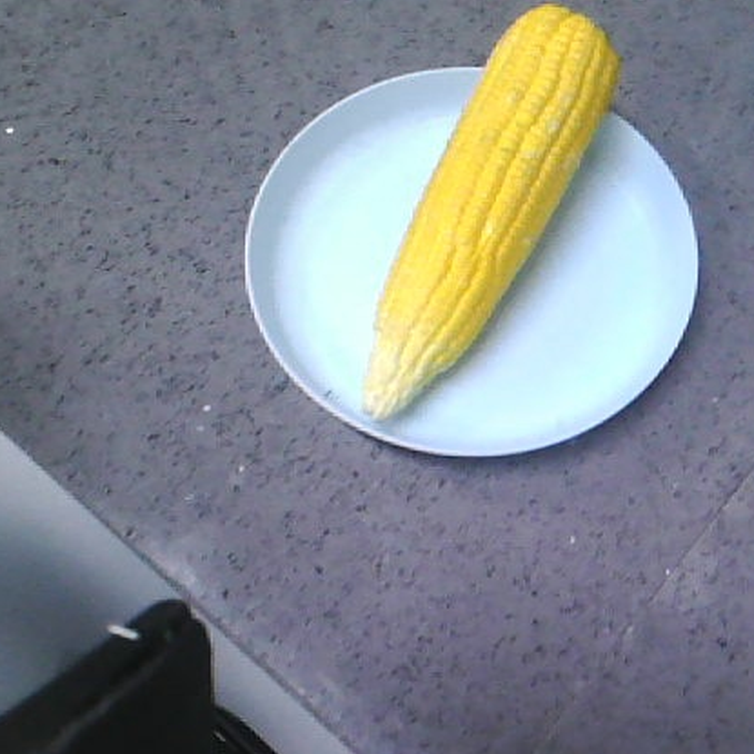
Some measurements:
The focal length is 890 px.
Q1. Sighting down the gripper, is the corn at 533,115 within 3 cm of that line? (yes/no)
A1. No.

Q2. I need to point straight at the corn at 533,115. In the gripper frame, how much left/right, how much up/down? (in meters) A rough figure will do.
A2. 0.02 m right, 0.06 m up.

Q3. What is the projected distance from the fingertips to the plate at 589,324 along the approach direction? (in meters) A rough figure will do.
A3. 0.27 m.

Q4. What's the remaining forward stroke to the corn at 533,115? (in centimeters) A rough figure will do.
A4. 27 cm.

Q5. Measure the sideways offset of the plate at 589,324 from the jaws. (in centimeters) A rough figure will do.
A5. 4 cm right.

